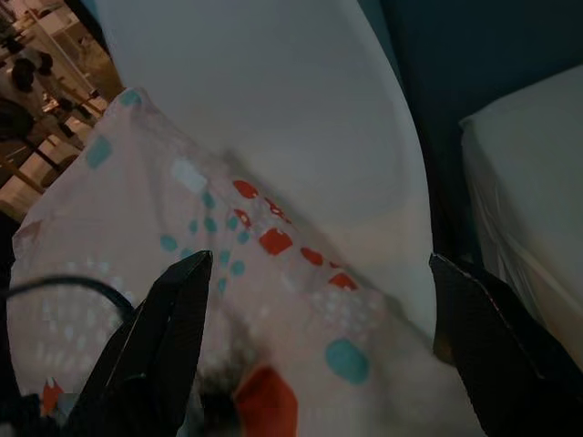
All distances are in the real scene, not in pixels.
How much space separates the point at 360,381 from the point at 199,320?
167 millimetres

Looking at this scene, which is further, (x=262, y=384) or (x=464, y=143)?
(x=464, y=143)

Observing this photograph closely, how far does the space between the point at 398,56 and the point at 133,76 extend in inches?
15.87

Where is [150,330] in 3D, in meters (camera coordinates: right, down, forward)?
(-0.028, 0.023, 0.074)

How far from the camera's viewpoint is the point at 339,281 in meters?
0.29

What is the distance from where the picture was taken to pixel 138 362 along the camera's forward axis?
68 mm

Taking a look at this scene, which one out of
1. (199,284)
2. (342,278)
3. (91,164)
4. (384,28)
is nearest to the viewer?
(199,284)

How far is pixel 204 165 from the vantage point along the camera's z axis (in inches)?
15.43

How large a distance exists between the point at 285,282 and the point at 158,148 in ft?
0.70

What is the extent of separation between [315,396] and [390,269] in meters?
0.19

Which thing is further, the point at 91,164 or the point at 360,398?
the point at 91,164

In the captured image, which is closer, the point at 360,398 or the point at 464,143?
the point at 360,398

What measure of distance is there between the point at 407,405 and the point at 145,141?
0.35 metres

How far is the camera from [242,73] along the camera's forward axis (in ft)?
1.63

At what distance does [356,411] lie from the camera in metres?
0.22

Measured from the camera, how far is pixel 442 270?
0.10 m

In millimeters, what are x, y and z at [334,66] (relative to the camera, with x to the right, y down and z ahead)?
(54, -185, 461)

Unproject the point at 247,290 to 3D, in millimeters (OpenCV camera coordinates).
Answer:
(-36, 63, 301)

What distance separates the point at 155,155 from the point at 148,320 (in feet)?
1.14

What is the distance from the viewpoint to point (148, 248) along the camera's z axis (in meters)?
0.36

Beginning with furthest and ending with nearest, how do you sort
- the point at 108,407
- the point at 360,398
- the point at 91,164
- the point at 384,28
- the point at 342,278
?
the point at 384,28 > the point at 91,164 > the point at 342,278 > the point at 360,398 > the point at 108,407

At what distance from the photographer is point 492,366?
3.12 inches

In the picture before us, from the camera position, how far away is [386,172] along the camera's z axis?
1.513 feet
